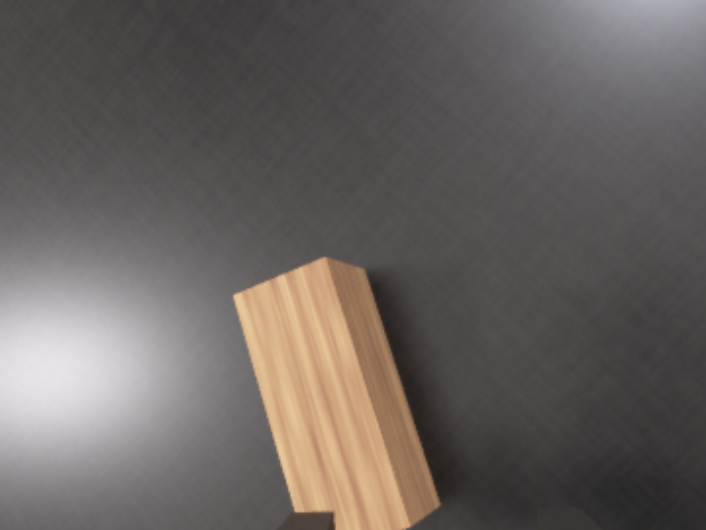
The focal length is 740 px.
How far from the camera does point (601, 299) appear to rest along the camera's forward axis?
16.8cm

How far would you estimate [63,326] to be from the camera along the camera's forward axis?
22.5 centimetres

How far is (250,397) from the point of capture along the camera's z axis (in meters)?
0.20

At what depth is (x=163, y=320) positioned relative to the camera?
212mm

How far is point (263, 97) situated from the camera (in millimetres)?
208

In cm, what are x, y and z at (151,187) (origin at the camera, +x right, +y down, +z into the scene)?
(-5.8, -2.2, 21.9)

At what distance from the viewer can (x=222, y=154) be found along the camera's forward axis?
0.693ft

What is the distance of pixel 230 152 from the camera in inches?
8.28

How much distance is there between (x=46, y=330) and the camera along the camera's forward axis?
0.745 ft
